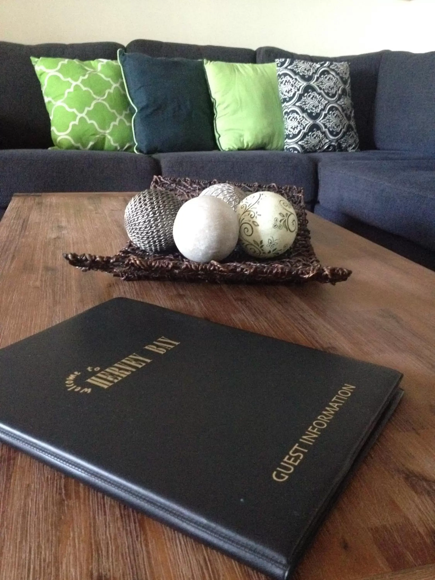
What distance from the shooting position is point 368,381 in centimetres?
43

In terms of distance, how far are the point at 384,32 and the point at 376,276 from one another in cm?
284

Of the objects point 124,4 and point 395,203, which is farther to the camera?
point 124,4

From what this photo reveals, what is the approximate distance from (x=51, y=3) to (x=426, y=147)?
2063mm

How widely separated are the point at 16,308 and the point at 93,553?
15.8 inches

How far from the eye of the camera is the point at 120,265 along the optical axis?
691mm

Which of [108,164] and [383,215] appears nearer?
[383,215]

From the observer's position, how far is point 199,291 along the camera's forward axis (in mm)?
697

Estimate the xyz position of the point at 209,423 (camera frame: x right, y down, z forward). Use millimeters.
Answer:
(-6, 102, 363)

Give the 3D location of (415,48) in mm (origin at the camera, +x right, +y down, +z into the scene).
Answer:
(1281, -1564, 3057)

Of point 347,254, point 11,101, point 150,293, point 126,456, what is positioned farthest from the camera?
point 11,101

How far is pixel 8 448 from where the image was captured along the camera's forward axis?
365 millimetres

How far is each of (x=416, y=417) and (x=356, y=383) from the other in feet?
0.19

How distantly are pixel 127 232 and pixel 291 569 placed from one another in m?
0.66

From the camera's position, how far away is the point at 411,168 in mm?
1879

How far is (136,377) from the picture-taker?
42 centimetres

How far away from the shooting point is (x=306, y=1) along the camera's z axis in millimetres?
2777

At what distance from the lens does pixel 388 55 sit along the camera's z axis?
2578mm

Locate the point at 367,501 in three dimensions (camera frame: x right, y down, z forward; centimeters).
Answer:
(10, 14, 32)

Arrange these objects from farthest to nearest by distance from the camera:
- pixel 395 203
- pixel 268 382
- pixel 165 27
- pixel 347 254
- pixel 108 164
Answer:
pixel 165 27
pixel 108 164
pixel 395 203
pixel 347 254
pixel 268 382

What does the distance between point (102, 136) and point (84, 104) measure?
160 millimetres

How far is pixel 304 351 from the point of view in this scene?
0.48m

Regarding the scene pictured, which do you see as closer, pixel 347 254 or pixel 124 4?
pixel 347 254
